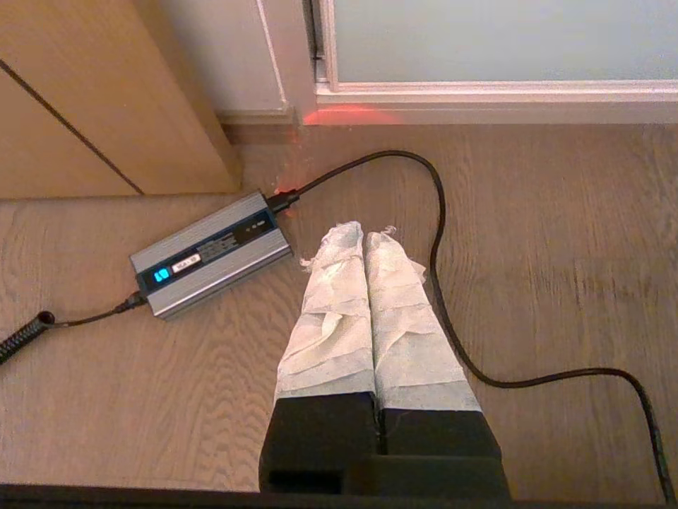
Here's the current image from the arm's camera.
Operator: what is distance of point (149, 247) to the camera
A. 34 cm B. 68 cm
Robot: B
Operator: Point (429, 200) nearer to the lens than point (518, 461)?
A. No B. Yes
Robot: A
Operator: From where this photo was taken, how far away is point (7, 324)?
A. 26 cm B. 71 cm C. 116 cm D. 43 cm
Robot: B
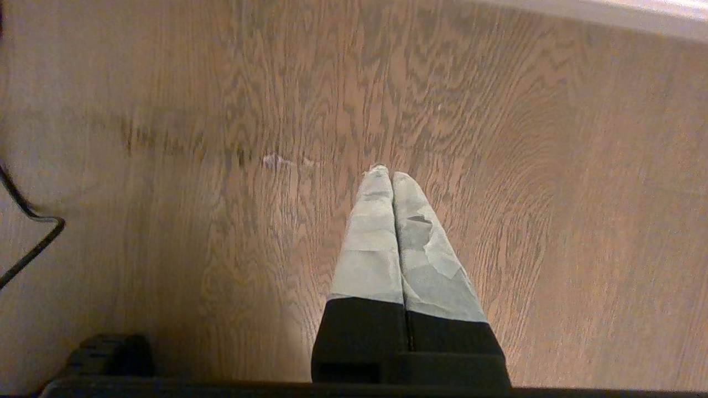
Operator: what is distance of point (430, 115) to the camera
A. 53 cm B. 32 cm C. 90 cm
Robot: A
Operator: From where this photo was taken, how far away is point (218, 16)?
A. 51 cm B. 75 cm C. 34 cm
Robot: A
